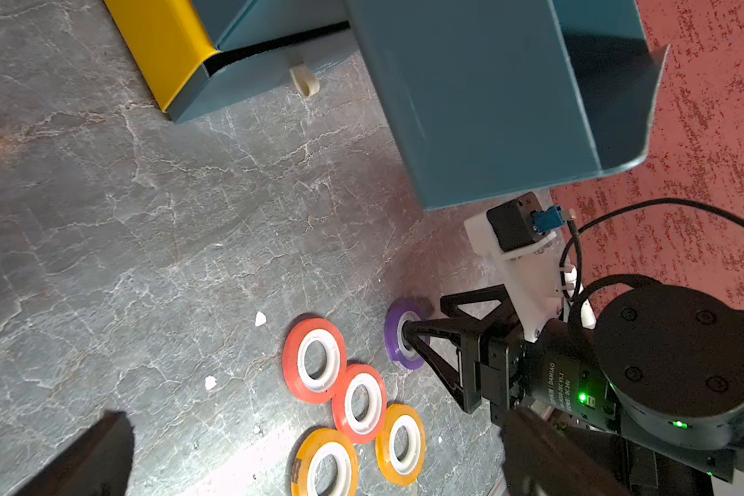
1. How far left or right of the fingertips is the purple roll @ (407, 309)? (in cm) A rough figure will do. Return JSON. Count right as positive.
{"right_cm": 8}
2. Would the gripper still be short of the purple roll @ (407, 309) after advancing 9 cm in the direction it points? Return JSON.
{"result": true}
